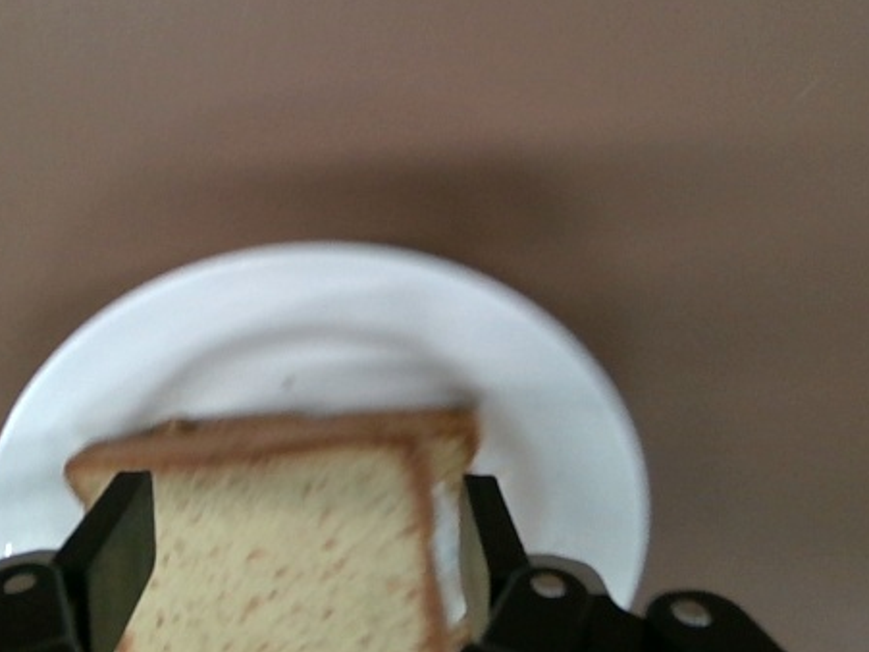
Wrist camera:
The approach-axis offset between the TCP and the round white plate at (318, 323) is 9 cm.
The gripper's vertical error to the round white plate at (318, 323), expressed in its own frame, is 2 cm up.
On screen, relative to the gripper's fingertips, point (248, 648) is lower.
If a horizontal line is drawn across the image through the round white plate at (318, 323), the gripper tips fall below it.
